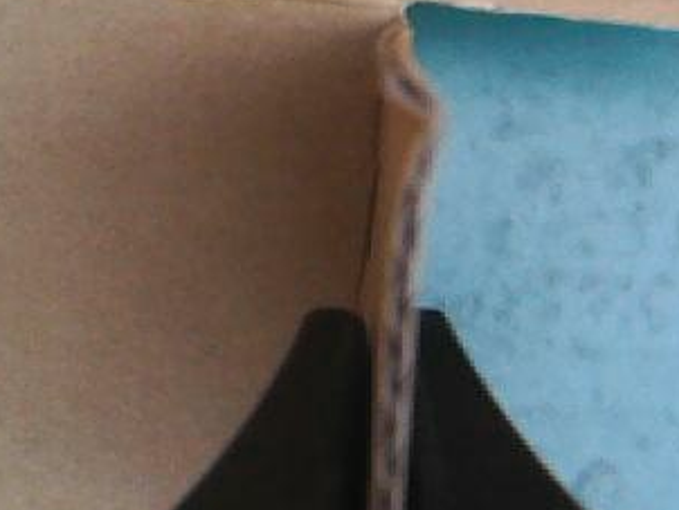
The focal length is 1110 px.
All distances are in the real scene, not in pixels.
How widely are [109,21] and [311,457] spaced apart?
9.6cm

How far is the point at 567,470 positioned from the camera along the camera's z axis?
0.636ft

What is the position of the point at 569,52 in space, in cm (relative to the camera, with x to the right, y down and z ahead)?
(3.8, -3.3, 18.1)

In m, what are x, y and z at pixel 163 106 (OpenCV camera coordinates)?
(-0.027, -0.022, 0.168)

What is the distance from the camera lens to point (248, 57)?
0.17 m

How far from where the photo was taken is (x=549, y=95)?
18.2 centimetres

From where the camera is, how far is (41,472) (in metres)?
0.18

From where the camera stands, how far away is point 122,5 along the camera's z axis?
165 millimetres

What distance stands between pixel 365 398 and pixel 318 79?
75 millimetres

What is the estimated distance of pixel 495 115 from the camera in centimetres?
18.1

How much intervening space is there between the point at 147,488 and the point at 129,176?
0.05m

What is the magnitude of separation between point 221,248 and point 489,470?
0.299ft

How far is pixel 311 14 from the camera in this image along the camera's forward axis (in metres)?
0.17

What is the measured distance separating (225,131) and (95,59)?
22 millimetres

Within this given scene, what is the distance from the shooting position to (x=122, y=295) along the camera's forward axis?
17.4 cm

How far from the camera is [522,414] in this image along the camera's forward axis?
0.628 ft

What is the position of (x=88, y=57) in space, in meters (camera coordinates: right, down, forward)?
(-0.038, -0.030, 0.166)
